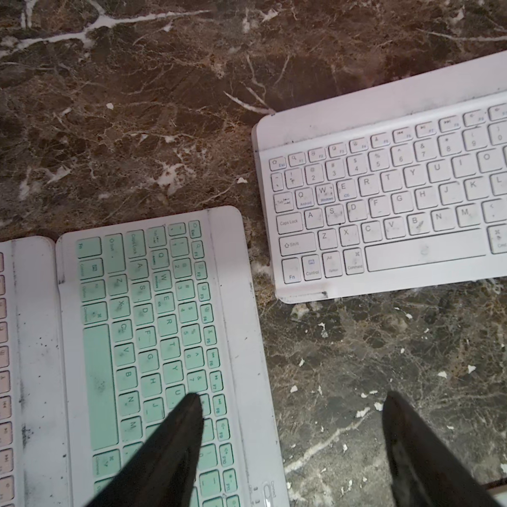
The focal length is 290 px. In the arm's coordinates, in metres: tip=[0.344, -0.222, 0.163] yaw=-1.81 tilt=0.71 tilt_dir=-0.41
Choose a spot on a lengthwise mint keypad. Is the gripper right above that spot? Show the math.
Lengthwise mint keypad: pixel (151, 339)
Going straight down, the gripper lands at: (266, 355)
Error right in the picture: about -0.091 m
Error up in the picture: about 0.014 m
Picture right, in the arm's axes = (cos(yaw), sin(yaw)) = (cos(-1.81), sin(-1.81)) = (-0.237, -0.972)
Picture up, in the arm's axes = (-sin(yaw), cos(yaw)) = (0.972, -0.237)
Move = error right * picture right + error up * picture up = -0.091 * (-0.237, -0.972) + 0.014 * (0.972, -0.237) = (0.035, 0.085) m
New position = tip + move = (0.344, -0.222) + (0.035, 0.085) = (0.379, -0.137) m
Distance to move = sqrt(0.035^2 + 0.085^2) = 0.092 m
Lined up (within 0.02 m)? 0.092 >= 0.02, so no
